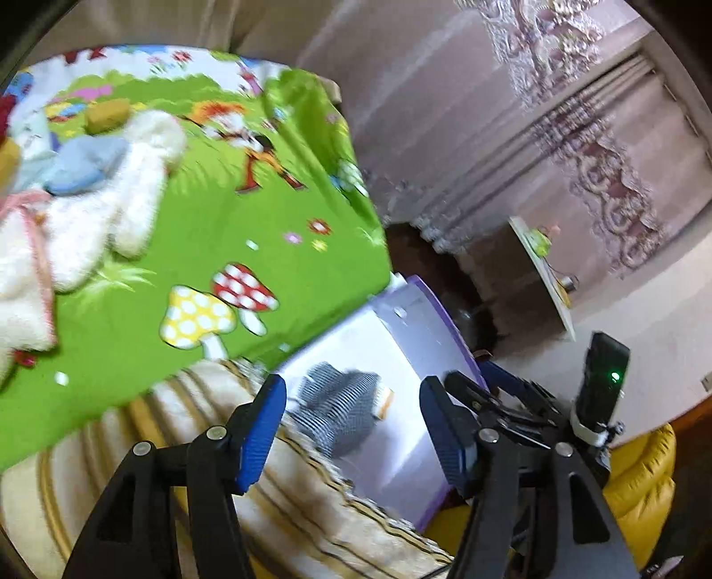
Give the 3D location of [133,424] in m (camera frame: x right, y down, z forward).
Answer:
(-0.125, 0.067, 0.109)

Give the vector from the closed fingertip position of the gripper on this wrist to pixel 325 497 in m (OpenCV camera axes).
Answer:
(-0.015, 0.078, 0.003)

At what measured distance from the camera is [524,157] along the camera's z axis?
1.188 meters

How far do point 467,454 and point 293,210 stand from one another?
0.334m

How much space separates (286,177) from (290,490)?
1.246 ft

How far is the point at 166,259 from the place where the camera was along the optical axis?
20.5 centimetres

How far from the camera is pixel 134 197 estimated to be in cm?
16.8

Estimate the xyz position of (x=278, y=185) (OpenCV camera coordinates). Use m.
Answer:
(-0.100, -0.168, 0.341)

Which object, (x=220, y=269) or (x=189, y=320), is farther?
(x=220, y=269)

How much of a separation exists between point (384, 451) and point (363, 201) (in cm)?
39.0

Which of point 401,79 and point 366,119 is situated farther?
point 366,119

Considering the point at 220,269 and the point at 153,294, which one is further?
the point at 220,269

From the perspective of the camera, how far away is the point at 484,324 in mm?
1836

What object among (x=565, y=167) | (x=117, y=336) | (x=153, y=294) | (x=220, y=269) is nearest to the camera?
(x=117, y=336)

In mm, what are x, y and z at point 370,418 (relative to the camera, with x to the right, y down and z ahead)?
(26, 150, 348)

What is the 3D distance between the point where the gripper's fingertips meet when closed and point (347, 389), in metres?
0.190

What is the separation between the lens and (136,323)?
0.168 m

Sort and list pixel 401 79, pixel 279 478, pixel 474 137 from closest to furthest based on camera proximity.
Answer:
pixel 279 478 → pixel 401 79 → pixel 474 137

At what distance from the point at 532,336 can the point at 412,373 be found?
1470 mm

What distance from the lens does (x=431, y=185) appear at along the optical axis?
1.286 meters

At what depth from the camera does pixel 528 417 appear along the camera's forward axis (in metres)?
0.147

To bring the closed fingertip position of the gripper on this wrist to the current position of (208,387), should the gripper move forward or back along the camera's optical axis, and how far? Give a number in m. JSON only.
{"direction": "forward", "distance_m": 0.025}

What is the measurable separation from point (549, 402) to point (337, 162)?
1.422 feet

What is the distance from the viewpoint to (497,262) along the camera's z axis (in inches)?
68.57

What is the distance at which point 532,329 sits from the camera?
157.8 centimetres

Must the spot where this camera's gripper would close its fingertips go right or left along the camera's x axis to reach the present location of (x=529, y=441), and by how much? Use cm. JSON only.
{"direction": "right", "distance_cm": 11.7}

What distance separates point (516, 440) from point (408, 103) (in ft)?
2.786
